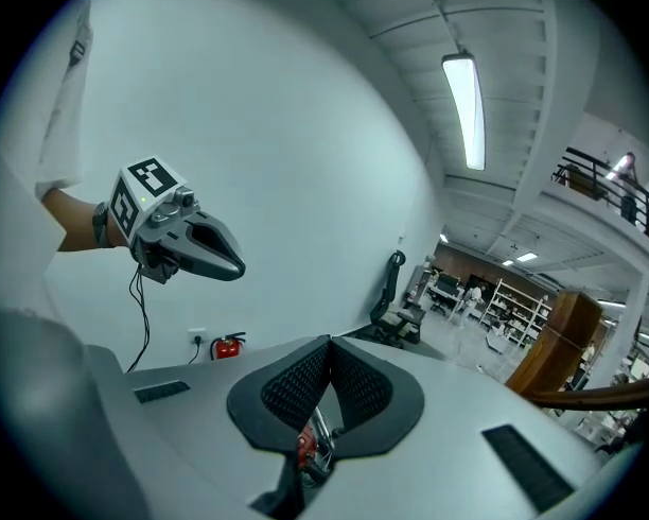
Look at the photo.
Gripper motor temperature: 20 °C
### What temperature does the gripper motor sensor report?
The gripper motor sensor reports 20 °C.

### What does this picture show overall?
A fisheye view over a white table shows a gripper's dark jaws in front, a person's arm with another marker-covered gripper on the left, and a large workshop-like room with a balcony on the right.

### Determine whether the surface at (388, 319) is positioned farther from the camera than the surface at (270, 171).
yes

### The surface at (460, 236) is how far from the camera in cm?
438.6

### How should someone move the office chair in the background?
Hold it by the backrest and roll it slowly, keeping clear of anything nearby.

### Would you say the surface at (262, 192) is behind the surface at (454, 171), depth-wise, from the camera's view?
no

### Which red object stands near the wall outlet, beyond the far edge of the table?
A red fire extinguisher stands next to the wall outlet.

